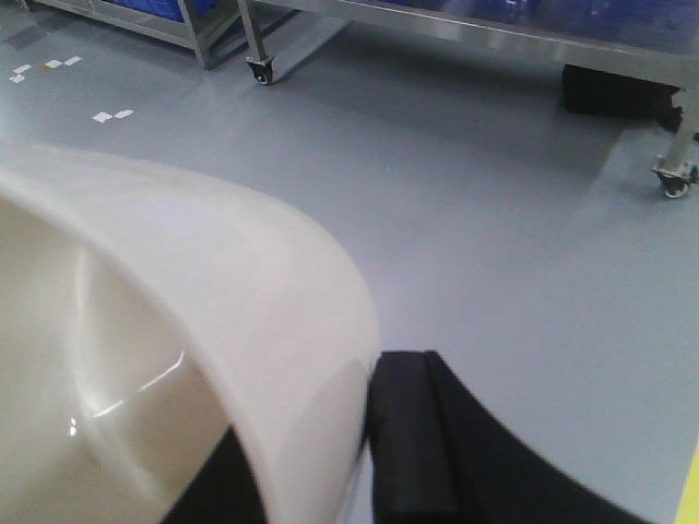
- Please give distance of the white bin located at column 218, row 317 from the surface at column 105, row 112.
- Around 210 cm.
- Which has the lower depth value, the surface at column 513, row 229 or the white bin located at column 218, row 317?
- The white bin located at column 218, row 317.
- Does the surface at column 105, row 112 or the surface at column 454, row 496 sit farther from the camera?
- The surface at column 105, row 112.
